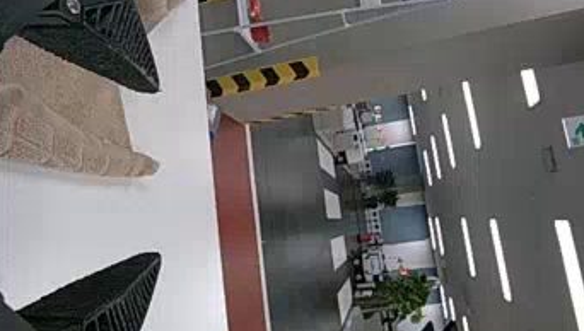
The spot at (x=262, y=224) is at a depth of 330.0cm.
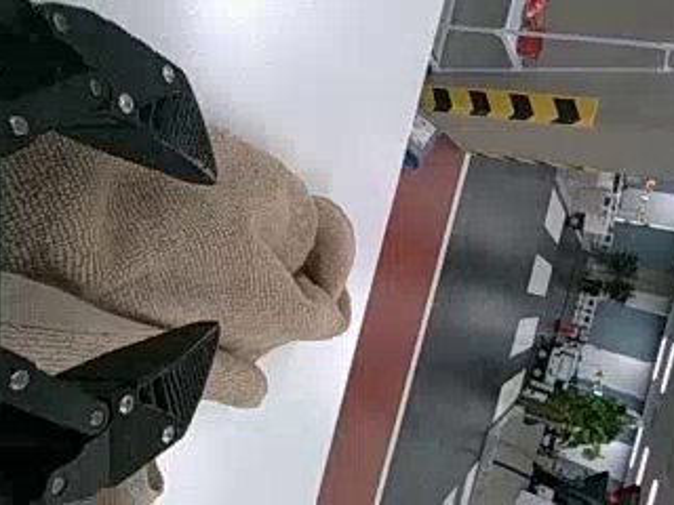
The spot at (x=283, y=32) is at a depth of 30.4cm.
